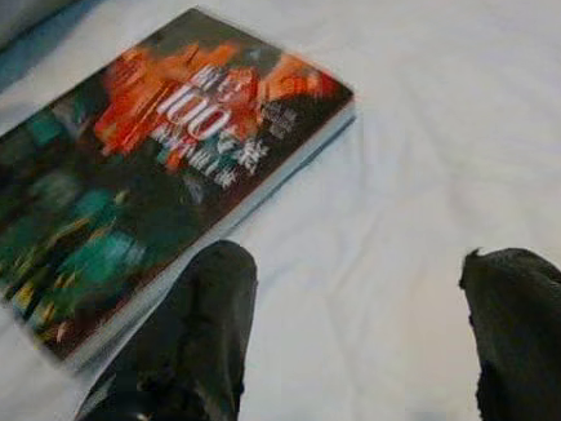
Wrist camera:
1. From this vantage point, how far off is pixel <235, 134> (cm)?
About 28.1 centimetres
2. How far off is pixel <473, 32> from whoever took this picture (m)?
About 0.324 metres
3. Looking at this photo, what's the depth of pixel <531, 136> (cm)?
About 27.2 centimetres
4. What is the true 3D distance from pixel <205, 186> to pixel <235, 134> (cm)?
About 3.5 centimetres
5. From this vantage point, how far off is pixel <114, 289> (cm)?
About 23.9 centimetres
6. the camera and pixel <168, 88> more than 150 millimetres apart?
Yes
